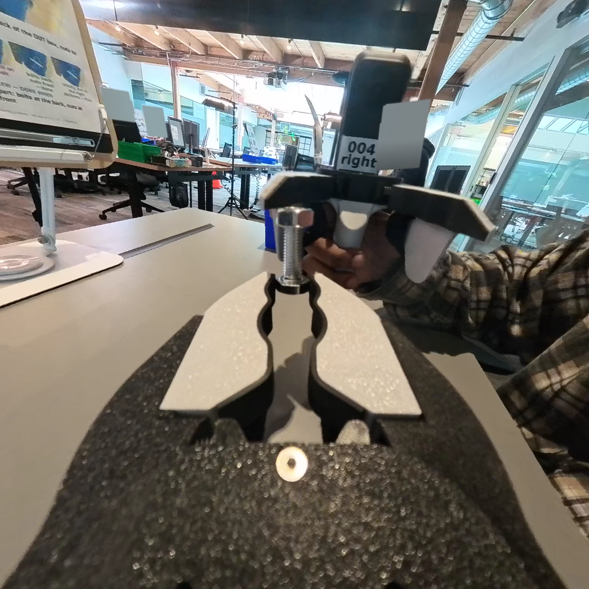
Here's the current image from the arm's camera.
> Tell me how far into the scene the grey table at (95,318) sits, measured from the camera. Use centimeters. Just the number.
29.0
> Tell me how far into the scene the spot at (89,267) sits, measured from the camera. Use centimeters. Just the number.
38.3
> Tell me how far into the scene the steel nut at (290,282) sits, measured from the camera. Use centimeters. Just the number.
12.3
> Tell me how far into the scene the silver hex bolt at (291,242) sits, measured from the camera. Use centimeters. Just the number.
11.6
> Tell me how far into the scene the white stand at (48,197) sits, measured from the camera. Use centimeters. Just the number.
36.6
> Tell me how far into the scene the spot at (217,23) sits, measured from the camera. Use centimeters. Just the number.
360.7
> When you look at this picture and think about how far things are from the camera, which would you say is nearer, the spot at (551,429) or the spot at (154,374)?
spot at (154,374)
